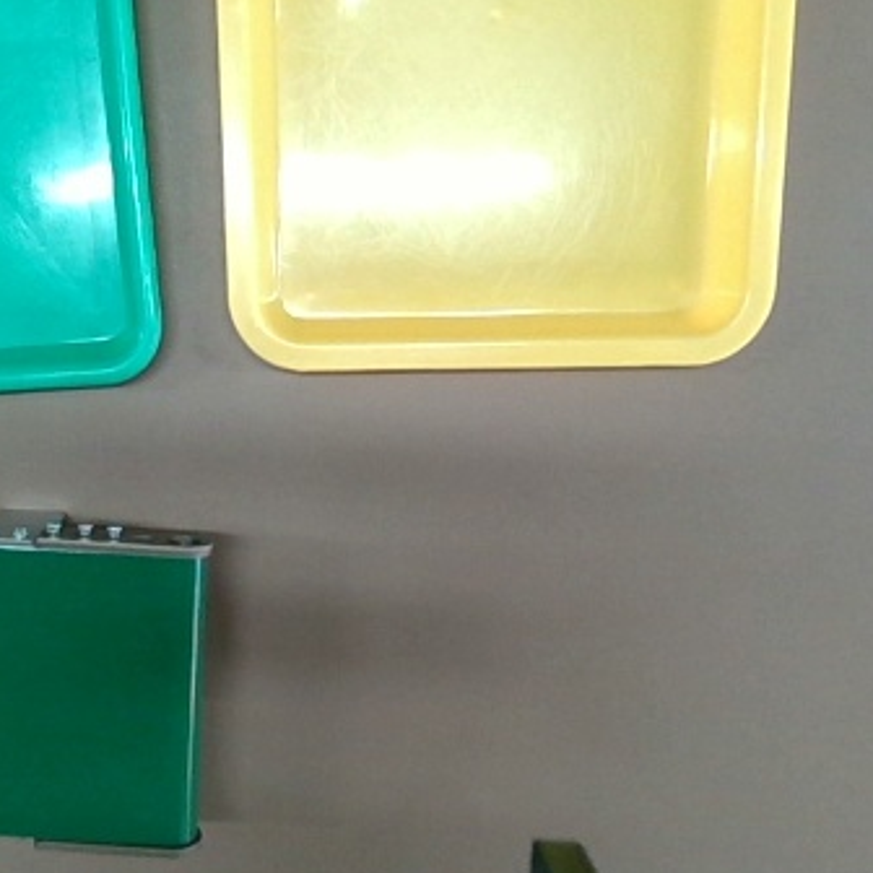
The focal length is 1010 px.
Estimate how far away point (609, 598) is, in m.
0.541
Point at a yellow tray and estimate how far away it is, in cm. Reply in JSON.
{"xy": [507, 79], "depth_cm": 49.0}
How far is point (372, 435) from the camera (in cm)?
52.6
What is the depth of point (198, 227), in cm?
50.7
